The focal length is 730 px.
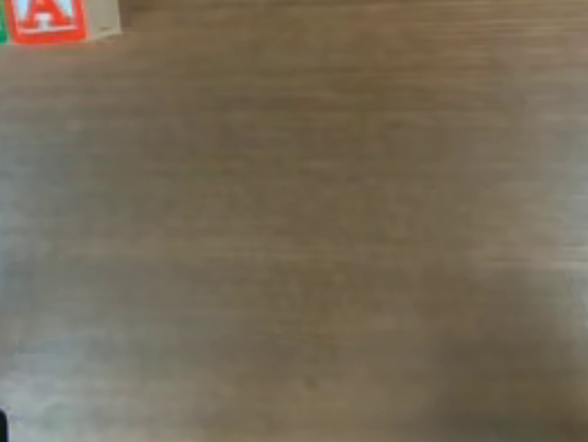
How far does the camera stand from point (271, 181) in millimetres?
302

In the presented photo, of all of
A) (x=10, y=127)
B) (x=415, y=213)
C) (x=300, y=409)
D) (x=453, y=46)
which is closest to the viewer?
(x=453, y=46)

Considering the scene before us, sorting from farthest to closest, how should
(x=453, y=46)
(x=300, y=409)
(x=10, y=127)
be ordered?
(x=300, y=409) → (x=10, y=127) → (x=453, y=46)

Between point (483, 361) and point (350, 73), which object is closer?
point (350, 73)

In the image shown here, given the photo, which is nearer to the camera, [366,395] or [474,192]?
[474,192]

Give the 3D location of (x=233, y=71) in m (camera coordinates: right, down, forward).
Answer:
(-0.024, -0.060, 0.289)

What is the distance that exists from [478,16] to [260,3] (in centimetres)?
8.3

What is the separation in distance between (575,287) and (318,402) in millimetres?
123

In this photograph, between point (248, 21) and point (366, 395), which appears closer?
point (248, 21)

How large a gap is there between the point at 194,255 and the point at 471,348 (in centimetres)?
12.5

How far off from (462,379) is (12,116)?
0.222 metres

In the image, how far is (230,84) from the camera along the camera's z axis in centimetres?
29.1

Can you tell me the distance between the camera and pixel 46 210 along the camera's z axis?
1.070 feet

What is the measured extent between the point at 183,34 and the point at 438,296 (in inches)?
5.86

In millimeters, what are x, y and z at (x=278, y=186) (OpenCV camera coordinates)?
(-6, -15, 302)

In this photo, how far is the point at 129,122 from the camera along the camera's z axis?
305 millimetres

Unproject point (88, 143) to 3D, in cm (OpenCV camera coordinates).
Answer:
(-8.5, -3.3, 31.1)

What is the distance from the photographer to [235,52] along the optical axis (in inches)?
11.26

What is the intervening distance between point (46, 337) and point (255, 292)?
0.340 ft

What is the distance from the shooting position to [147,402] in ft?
1.152

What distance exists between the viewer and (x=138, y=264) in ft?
1.073

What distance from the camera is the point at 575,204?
0.923 ft

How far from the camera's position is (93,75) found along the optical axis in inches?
11.82
